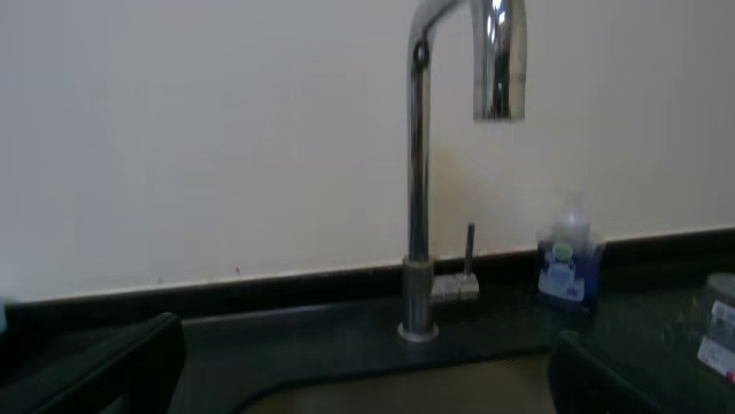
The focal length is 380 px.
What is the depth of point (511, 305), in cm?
49.8
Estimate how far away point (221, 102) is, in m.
0.445
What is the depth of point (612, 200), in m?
0.563
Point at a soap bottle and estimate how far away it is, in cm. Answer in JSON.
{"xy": [570, 247], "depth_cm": 46.5}
